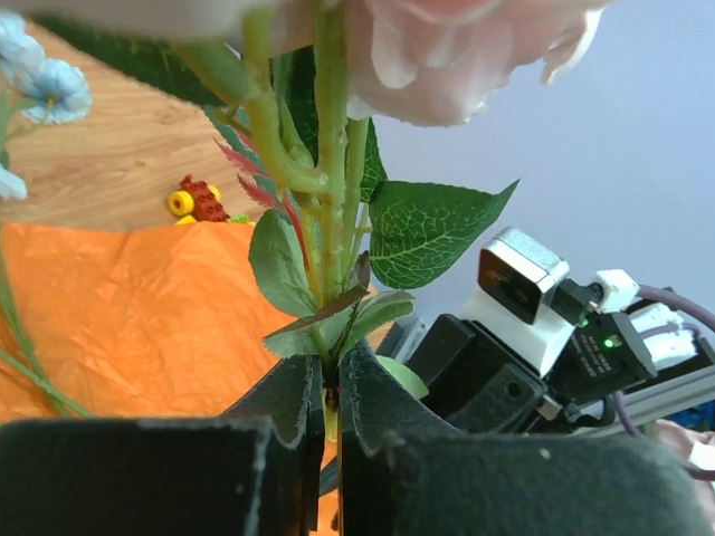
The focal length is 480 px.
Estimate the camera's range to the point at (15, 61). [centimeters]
37.4 cm

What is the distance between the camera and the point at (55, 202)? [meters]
0.433 m

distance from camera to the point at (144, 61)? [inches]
2.9 in

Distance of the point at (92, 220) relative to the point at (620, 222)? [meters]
0.660 m

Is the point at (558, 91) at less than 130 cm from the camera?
yes

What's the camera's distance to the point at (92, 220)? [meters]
0.454 m

